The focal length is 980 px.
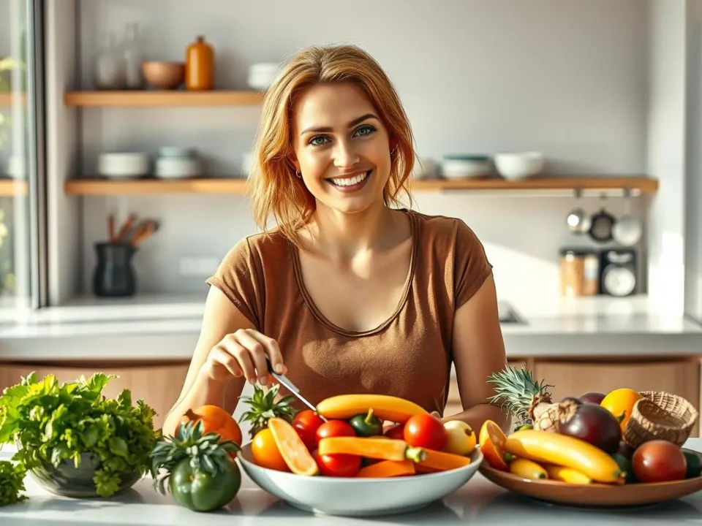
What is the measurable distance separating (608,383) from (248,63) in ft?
6.09

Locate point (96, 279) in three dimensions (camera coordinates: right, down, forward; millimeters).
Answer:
(-993, 64, 3836)

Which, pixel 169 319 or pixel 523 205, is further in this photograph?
pixel 523 205

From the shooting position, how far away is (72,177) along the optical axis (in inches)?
153

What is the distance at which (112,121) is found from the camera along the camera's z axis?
3.94 m

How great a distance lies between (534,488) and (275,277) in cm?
85

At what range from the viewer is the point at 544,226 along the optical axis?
391 cm

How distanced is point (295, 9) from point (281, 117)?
6.76 feet

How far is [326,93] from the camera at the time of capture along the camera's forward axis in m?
1.90

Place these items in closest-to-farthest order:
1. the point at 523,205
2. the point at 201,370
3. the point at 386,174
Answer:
the point at 201,370 → the point at 386,174 → the point at 523,205

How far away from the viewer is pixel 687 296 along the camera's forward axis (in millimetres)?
3396

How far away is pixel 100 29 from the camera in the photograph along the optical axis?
3910 millimetres

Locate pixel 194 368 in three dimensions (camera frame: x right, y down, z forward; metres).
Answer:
(-0.30, 0.20, 1.86)

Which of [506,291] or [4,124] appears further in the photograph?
[506,291]

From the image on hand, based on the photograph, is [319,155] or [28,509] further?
[319,155]

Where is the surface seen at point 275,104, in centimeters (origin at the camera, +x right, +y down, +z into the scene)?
(-15, -31, 194)

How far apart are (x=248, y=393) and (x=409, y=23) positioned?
1.62 metres

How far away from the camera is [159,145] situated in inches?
155

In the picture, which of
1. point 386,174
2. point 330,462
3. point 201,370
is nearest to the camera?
point 330,462

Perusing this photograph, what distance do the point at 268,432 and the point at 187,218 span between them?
2.77 meters

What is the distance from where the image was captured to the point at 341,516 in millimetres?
1280

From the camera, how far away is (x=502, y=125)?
153 inches

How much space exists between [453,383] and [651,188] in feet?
3.74
